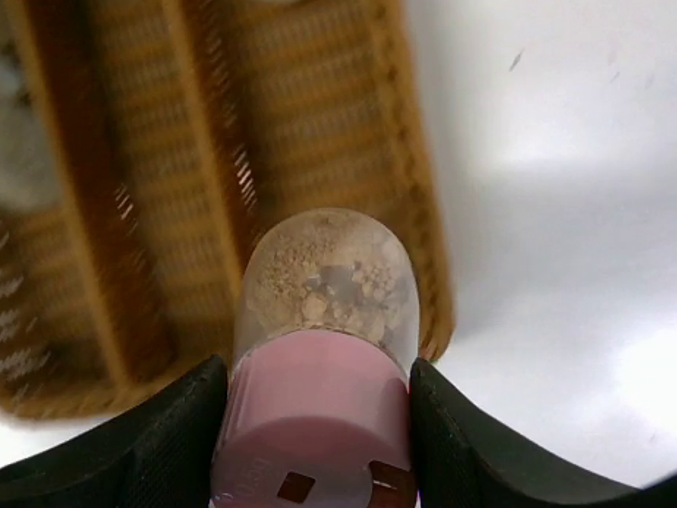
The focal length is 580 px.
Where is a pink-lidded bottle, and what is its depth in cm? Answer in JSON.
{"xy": [312, 464], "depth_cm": 12.0}
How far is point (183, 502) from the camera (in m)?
0.11
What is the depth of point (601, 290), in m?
0.32
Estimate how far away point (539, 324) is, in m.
0.33
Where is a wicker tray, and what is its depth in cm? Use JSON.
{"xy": [211, 113], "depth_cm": 29.2}
